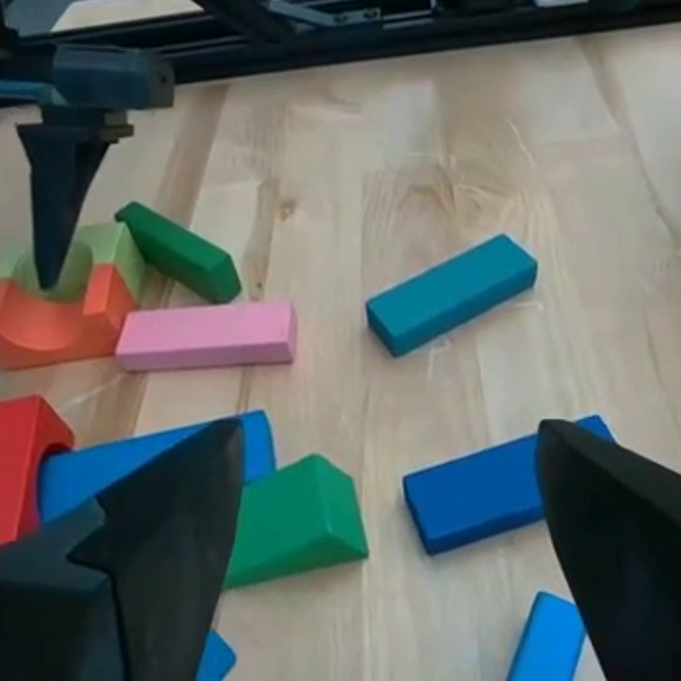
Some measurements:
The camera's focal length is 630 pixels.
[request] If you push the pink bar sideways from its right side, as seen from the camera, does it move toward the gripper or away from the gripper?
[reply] away from the gripper
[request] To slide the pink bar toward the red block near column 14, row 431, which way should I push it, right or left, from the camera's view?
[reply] left
